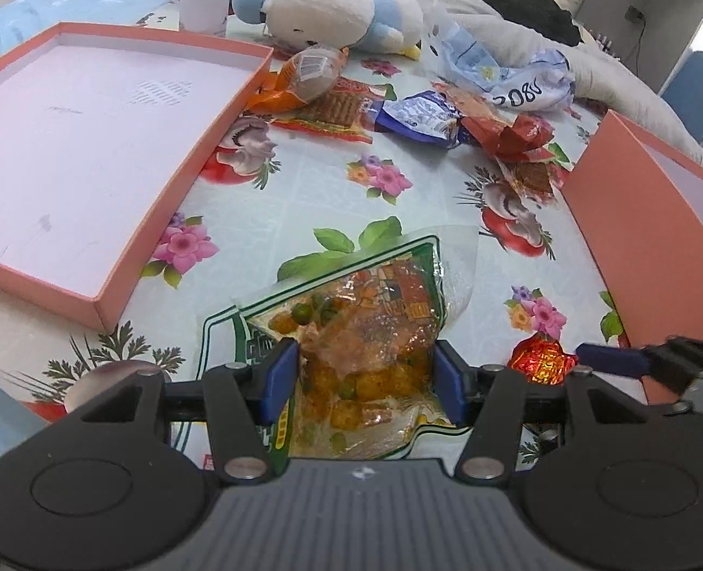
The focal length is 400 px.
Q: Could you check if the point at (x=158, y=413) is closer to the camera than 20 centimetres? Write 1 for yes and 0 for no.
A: 1
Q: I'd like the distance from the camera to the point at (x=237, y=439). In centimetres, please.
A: It's roughly 7.1 centimetres from the lens.
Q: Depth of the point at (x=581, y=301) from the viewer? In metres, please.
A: Estimated at 0.298 metres.
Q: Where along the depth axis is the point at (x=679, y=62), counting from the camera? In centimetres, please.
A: Somewhere near 118.7 centimetres.
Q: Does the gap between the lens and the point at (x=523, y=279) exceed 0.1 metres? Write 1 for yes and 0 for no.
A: 1
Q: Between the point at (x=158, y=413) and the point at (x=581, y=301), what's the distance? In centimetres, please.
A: 32.1 centimetres or so.
